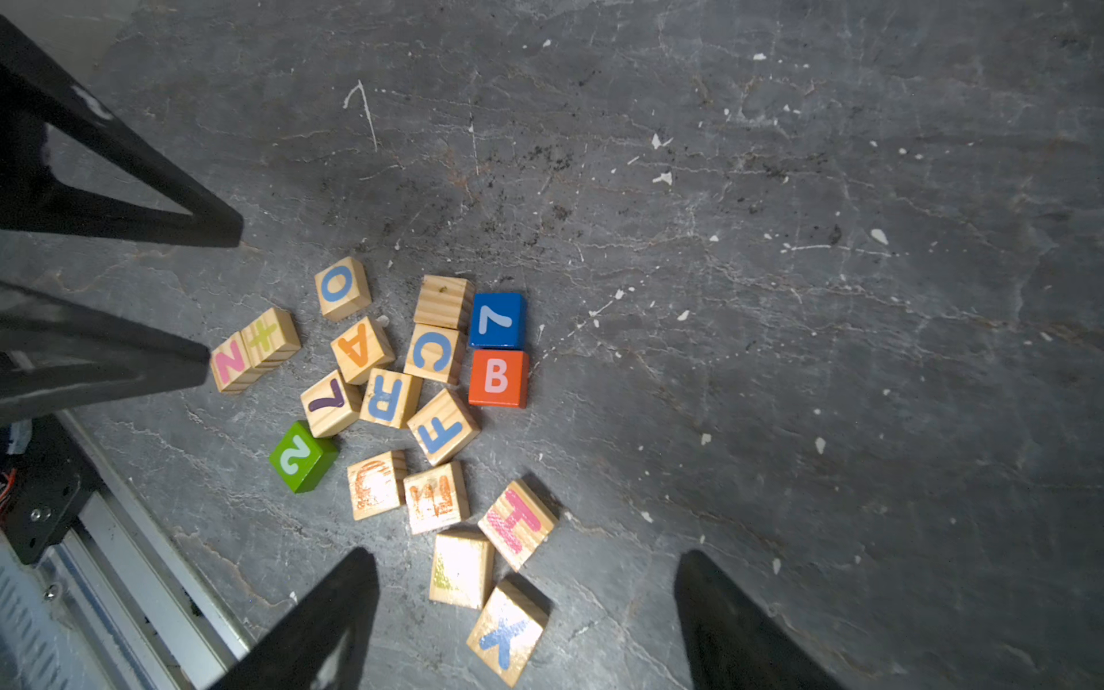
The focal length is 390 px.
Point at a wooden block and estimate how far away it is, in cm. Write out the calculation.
Position in the image: (519, 523)
Opposite edges: (495, 547), (538, 499)
Size in pixels = sqrt((538 - 495)^2 + (547 - 499)^2) = 64 px
True size ≈ 3.2 cm
Distance from the camera = focal length * true size / size in pixels = 390 * 3.2 / 64 = 19.5 cm
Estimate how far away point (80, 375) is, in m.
0.112
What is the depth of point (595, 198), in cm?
23.9
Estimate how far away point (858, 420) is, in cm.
18.3
